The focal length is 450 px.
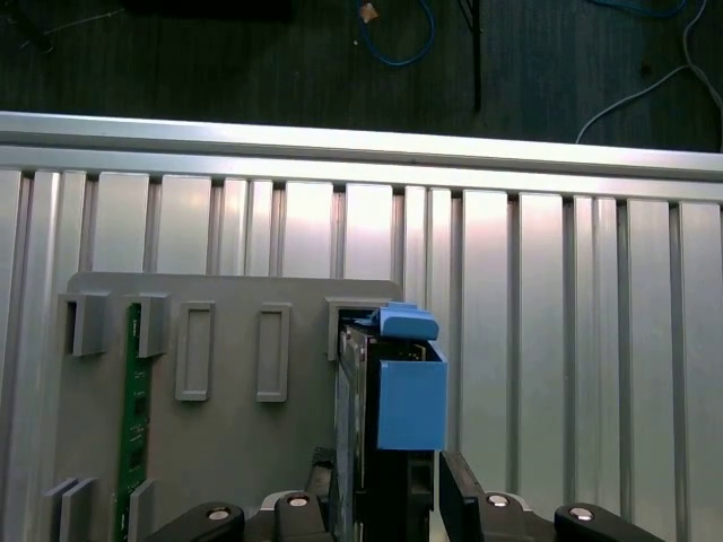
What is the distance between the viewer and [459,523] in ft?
0.377

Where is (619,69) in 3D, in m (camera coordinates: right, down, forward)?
(0.710, -0.570, 1.218)

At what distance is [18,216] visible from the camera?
0.277m

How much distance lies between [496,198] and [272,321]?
17.0 centimetres

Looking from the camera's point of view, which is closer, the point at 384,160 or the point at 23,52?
the point at 384,160

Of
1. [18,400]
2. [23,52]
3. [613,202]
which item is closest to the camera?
[18,400]

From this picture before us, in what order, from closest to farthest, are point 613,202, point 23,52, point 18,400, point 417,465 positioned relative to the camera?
point 417,465 → point 18,400 → point 613,202 → point 23,52

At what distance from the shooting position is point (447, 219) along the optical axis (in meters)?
0.300

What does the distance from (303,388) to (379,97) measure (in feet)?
3.323

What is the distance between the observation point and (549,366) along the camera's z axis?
0.299m

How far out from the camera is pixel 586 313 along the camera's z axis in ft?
0.997

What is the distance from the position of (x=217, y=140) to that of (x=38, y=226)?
123mm

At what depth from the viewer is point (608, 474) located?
0.297m

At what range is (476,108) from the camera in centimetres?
116.3

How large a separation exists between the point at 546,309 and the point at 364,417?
210 millimetres

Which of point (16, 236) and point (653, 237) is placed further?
point (653, 237)

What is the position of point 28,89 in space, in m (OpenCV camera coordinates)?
(-0.809, -0.453, 1.073)

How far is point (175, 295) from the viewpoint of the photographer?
0.894ft

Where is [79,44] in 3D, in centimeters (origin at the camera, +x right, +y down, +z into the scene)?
(-69.5, -57.0, 108.7)

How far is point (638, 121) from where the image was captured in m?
1.213

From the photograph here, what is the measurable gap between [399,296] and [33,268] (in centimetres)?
22.9

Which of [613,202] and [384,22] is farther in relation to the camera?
[384,22]

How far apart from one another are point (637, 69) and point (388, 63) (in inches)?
27.63
